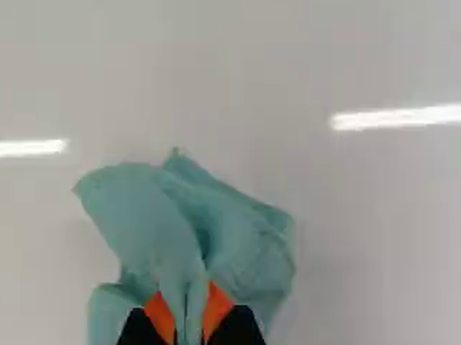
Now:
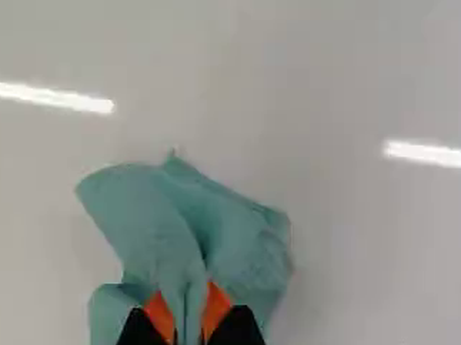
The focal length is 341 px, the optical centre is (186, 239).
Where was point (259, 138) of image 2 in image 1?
[65, 189]
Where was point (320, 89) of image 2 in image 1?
[111, 131]
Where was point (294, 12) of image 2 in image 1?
[77, 65]
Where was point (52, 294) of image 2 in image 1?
out of view
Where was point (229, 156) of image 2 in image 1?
[42, 211]
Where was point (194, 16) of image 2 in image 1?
out of view
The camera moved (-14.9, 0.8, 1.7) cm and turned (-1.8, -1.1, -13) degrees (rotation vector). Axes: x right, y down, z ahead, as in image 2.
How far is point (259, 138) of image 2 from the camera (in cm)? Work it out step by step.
Same point in image 1: (65, 189)
Lens distortion: small
With the camera's turn undone = (65, 189) rotated by (1.8, 1.1, 13) degrees = (87, 153)
Disparity in x = 87 − 259 = -172 px
Pixels from centre = 87 − 186 = -99 px
Depth = (focal length × move right − pixels from centre × move ahead) / disparity = (341 × (-14.9) − (-99) × 1.7) / (-172) = (-5080.9 − (-168.3)) / (-172) = -4912.6 / (-172) = 28.6 cm
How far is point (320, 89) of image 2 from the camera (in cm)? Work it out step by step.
Same point in image 1: (111, 131)
Lens distortion: small
With the camera's turn undone = (111, 131) rotated by (1.8, 1.1, 13) degrees = (145, 106)
Disparity in x = 145 − 320 = -175 px
Pixels from centre = 145 − 186 = -41 px
Depth = (focal length × move right − pixels from centre × move ahead) / disparity = (341 × (-14.9) − (-41) × 1.7) / (-175) = (-5080.9 − (-69.7)) / (-175) = -5011.2 / (-175) = 28.6 cm
